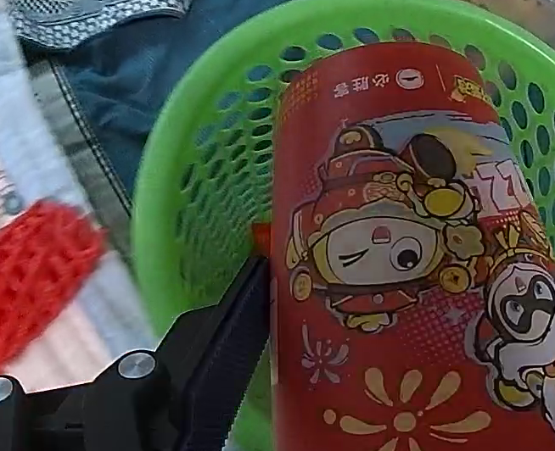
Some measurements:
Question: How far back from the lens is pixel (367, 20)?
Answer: roughly 27.3 cm

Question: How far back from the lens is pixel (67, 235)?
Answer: roughly 22.1 cm

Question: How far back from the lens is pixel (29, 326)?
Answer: roughly 20.1 cm

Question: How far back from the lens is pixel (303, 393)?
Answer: roughly 9.9 cm

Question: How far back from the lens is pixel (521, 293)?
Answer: roughly 9.1 cm

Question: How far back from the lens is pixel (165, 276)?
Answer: roughly 21.7 cm

